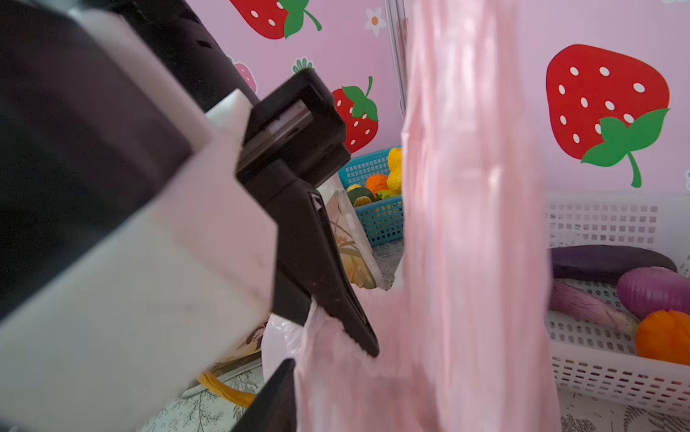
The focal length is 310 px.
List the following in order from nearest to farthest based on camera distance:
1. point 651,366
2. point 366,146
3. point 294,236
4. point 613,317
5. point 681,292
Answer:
point 294,236 → point 651,366 → point 681,292 → point 613,317 → point 366,146

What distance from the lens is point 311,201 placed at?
112mm

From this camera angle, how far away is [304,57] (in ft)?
2.390

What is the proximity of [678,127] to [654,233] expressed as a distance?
13.2 centimetres

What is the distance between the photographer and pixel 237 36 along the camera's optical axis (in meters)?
0.667

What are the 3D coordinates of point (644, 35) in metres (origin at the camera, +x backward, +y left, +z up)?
(-0.348, -0.385, 0.218)

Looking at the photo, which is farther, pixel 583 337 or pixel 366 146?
pixel 366 146

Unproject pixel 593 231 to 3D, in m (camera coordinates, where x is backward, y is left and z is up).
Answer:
(-0.410, -0.358, -0.021)

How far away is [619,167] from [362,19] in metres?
0.629

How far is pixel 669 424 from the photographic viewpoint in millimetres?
266

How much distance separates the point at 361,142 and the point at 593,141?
21.27 inches

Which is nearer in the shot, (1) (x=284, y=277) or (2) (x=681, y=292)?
(1) (x=284, y=277)

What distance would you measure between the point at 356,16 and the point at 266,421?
83.5 cm

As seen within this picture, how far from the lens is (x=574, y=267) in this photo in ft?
1.288

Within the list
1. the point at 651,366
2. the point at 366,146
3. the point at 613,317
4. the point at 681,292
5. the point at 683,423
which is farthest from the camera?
the point at 366,146

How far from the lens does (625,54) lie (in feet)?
1.224

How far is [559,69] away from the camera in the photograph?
0.462m

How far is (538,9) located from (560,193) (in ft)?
0.938

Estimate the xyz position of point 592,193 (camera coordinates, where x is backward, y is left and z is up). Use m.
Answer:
(-0.398, -0.349, 0.030)

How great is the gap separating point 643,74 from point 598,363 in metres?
0.371

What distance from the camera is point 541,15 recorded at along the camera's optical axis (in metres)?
0.456

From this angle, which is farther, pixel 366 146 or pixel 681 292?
pixel 366 146

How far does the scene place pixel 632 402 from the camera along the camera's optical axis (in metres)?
0.273
